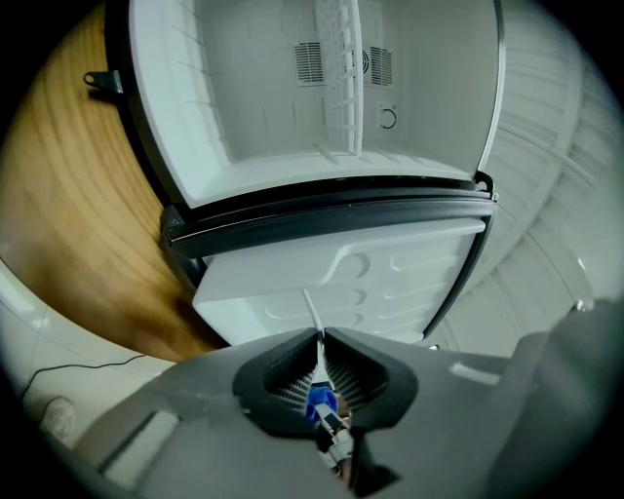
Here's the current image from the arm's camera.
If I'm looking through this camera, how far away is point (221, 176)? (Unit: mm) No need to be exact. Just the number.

176

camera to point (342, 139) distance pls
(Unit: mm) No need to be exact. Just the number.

196

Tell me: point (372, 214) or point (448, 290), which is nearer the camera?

point (372, 214)

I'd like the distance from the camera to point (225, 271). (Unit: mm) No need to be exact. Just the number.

121

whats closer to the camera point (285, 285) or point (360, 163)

point (285, 285)

